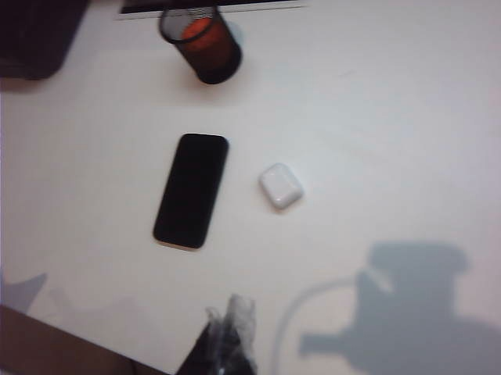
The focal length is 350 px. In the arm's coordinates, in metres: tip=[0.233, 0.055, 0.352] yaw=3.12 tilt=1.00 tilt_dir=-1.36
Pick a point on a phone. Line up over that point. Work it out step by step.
Phone: pixel (185, 212)
Spot straight below the gripper: (352, 338)
Offset right in the image ≈ -0.207 m
Offset up in the image ≈ 0.154 m
Image right, in the arm's axes = (cos(yaw), sin(yaw)) = (cos(3.12), sin(3.12)) = (-1.000, 0.022)
Image up, in the arm's axes = (-sin(yaw), cos(yaw)) = (-0.022, -1.000)
Move = offset right × image right + offset up × image up = -0.207 × (-1.000, 0.022) + 0.154 × (-0.022, -1.000) = (0.204, -0.159) m
Target = tip + move = (0.233, 0.055) + (0.204, -0.159) = (0.437, -0.104) m
Distance to move = √(0.204² + (-0.159)²) = 0.259 m
Already lined up (within 0.02 m)? 0.259 ≥ 0.02, so no
